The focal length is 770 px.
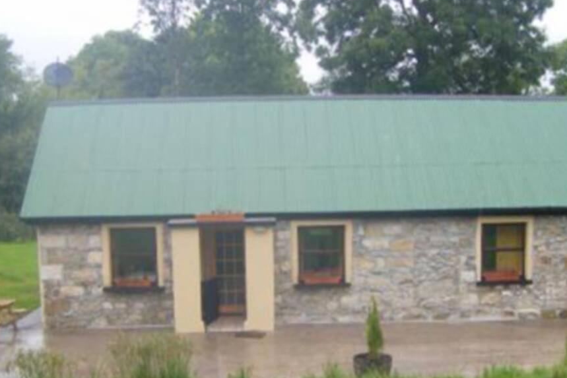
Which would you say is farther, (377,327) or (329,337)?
(329,337)

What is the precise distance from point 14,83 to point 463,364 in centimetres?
3180

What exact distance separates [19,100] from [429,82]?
20.7 metres

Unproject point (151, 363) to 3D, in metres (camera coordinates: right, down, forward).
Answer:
(-1.76, 2.33, 10.28)

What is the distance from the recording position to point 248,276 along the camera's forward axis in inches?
579

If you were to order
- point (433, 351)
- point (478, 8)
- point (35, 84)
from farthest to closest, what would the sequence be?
1. point (35, 84)
2. point (478, 8)
3. point (433, 351)

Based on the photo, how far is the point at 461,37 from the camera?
28.3 m

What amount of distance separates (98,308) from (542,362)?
8.45 meters

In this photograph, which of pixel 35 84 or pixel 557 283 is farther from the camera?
pixel 35 84

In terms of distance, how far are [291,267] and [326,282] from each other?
0.76 m

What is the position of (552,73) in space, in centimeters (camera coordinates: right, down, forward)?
(1181, -507, 3340)

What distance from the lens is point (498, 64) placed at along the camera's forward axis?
28533mm

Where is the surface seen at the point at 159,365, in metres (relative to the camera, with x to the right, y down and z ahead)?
(-1.65, 2.35, 10.27)

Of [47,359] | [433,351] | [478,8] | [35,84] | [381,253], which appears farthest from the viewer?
[35,84]

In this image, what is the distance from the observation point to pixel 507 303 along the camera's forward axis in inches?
607

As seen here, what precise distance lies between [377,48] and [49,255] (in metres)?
16.3

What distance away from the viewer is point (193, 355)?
1292 cm

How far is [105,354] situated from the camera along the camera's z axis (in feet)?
42.7

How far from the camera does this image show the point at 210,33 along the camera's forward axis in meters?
34.8

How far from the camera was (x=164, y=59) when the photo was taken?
3690 centimetres

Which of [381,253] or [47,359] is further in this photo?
[381,253]

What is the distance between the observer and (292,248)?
15258mm

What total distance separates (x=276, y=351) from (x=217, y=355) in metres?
1.01
